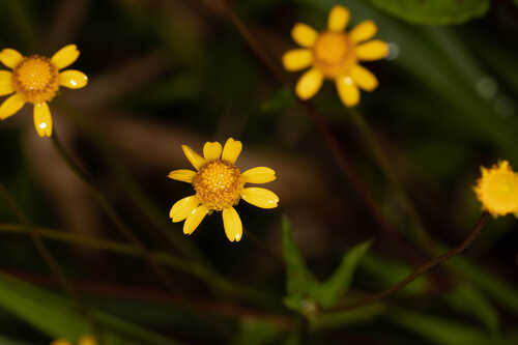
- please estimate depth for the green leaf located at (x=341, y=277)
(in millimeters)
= 115
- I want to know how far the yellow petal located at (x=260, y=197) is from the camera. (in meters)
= 0.109
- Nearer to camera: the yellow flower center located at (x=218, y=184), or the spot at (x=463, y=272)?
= yellow flower center located at (x=218, y=184)
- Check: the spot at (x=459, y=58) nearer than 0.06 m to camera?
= no
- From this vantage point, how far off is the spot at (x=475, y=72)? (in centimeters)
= 14.8
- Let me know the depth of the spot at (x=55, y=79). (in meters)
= 0.110
